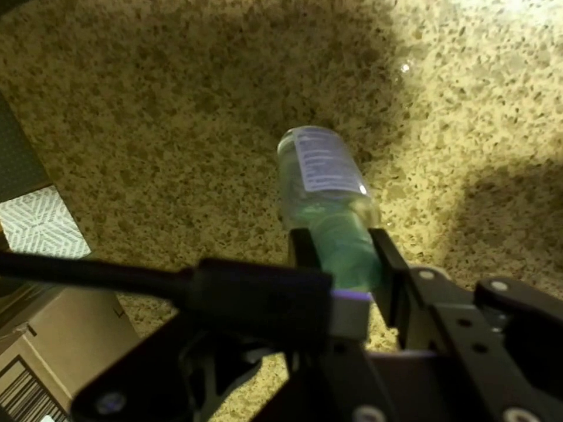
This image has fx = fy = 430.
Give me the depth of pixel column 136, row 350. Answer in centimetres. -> About 9.4cm.
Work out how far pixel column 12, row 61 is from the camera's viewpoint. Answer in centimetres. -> It's 25.5cm away.
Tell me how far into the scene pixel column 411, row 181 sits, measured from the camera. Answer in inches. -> Somewhere near 9.8in.
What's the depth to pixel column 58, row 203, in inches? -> Depth: 20.0in.
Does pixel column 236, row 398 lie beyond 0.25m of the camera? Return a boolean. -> True
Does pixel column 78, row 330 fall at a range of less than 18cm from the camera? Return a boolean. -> False
